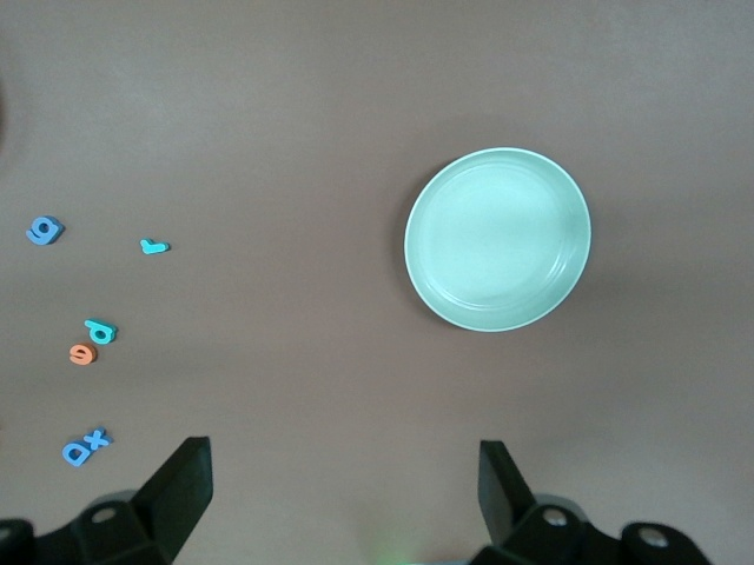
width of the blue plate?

19.9cm

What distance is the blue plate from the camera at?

50.0cm

